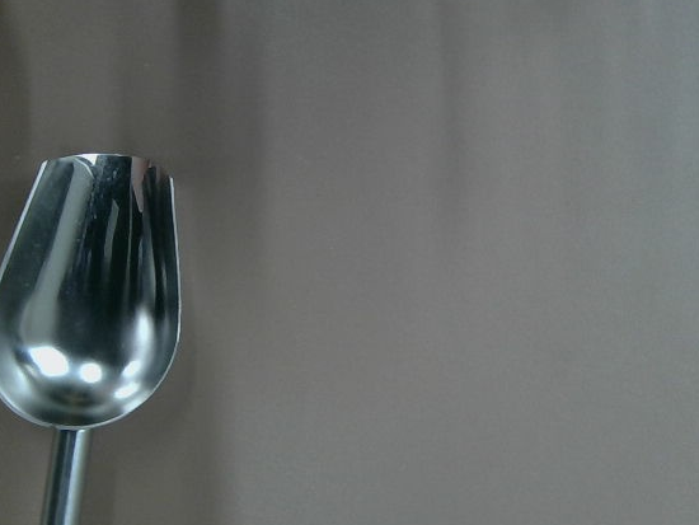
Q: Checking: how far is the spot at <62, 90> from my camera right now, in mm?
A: 330 millimetres from the camera.
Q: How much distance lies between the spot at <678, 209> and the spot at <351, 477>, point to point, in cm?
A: Somewhere around 25.2 centimetres.
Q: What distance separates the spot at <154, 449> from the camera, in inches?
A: 13.2 inches from the camera.
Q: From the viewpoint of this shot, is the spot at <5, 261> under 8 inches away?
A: No.
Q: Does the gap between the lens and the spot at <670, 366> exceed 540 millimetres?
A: No.
